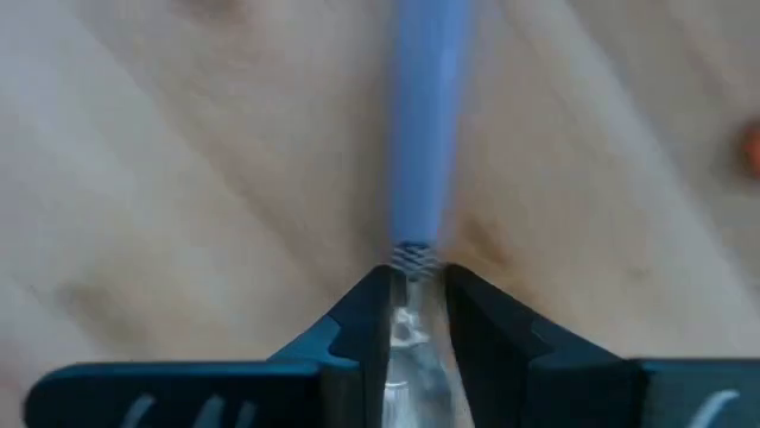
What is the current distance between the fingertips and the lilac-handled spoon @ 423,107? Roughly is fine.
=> roughly 5 centimetres
